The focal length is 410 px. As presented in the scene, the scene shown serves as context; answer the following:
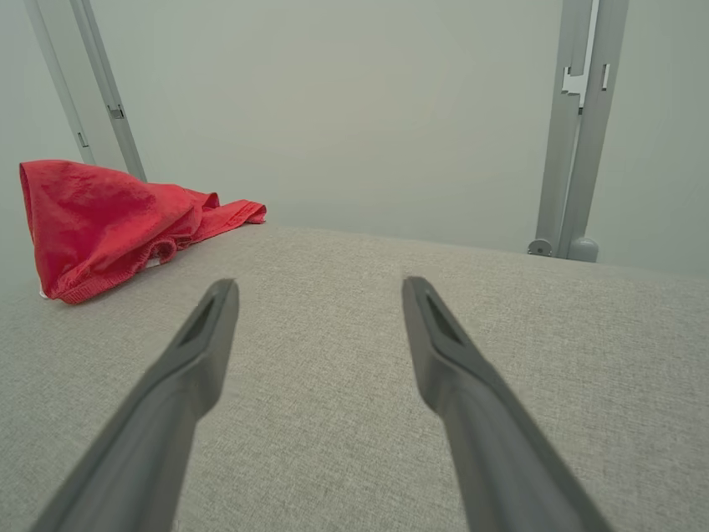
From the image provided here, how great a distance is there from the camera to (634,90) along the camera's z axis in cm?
58.7

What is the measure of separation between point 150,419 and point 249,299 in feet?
1.03

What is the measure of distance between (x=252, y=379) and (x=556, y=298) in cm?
25.0

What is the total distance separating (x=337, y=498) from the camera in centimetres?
21.3

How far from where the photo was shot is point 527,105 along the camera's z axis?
639 mm

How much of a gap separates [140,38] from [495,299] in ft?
3.10

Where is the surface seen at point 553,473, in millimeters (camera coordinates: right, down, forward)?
(29, 31, 64)

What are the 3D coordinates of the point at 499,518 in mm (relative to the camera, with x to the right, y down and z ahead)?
(21, 36, 62)

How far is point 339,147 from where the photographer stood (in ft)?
2.61

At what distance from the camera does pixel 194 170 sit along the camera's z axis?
3.230ft

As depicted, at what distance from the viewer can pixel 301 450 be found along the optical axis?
0.778 ft

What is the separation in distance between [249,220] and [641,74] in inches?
22.27

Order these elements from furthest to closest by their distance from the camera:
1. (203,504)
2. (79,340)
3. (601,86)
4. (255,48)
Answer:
(255,48), (601,86), (79,340), (203,504)

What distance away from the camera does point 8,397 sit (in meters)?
0.29

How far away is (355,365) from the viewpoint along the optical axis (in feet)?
0.96

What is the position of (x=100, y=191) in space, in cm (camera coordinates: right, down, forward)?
(-25.9, -7.7, 39.0)

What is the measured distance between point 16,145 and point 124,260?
637 mm

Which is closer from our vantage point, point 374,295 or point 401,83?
point 374,295

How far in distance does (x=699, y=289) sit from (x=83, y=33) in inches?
46.63

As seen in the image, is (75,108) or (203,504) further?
(75,108)

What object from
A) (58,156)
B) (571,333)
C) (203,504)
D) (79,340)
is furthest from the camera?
(58,156)

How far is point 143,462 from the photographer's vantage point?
0.194 feet

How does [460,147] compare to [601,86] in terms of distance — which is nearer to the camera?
[601,86]
